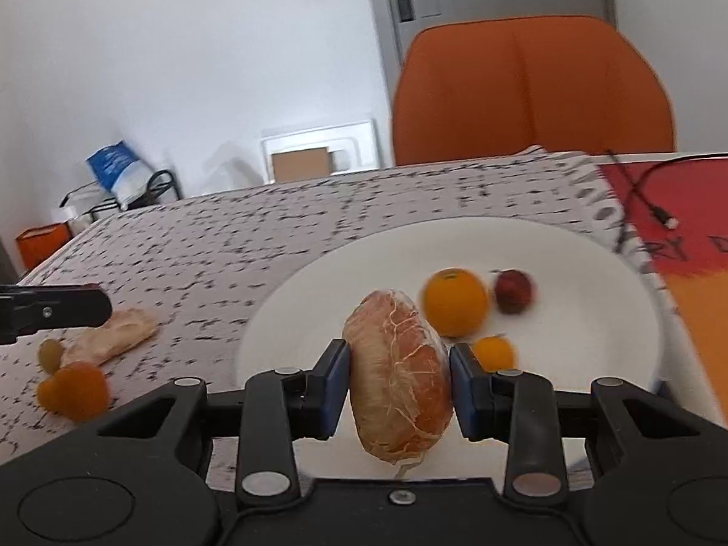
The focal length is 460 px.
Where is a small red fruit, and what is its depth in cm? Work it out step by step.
Location: (514, 290)
Edges: (514, 269), (514, 315)
Size in the image = 315 − 269 = 46 px
Actual size ≈ 2.6 cm
Distance from the camera = focal length × actual size / size in the image = 460 × 2.6 / 46 = 26.0 cm
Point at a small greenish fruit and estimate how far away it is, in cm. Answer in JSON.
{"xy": [51, 353], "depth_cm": 26.4}
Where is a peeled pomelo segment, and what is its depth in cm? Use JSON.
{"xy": [399, 389], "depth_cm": 11.8}
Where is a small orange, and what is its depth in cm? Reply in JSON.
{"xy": [493, 353], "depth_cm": 20.1}
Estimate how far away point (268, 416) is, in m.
0.07
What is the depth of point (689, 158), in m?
0.45
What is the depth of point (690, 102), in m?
1.06
